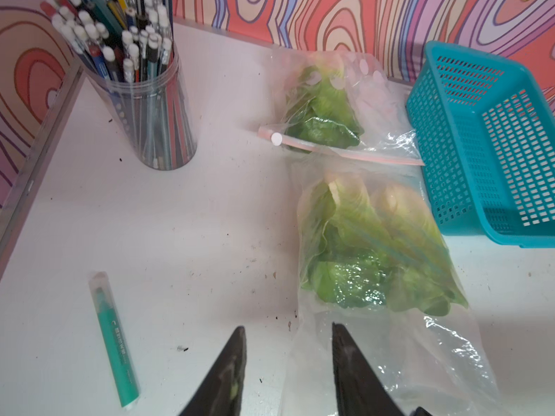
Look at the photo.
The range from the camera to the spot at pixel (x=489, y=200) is 45.3 cm.
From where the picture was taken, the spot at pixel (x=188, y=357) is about 28.0 cm away.
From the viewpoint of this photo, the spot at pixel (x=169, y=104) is 25.8 cm away.
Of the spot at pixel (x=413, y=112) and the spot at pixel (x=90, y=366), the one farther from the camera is the spot at pixel (x=413, y=112).
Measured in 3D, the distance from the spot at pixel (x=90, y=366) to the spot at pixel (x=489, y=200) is 67.3 cm.
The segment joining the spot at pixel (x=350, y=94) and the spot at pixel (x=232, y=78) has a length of 21.1 cm.
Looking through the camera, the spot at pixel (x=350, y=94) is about 36.1 cm away.
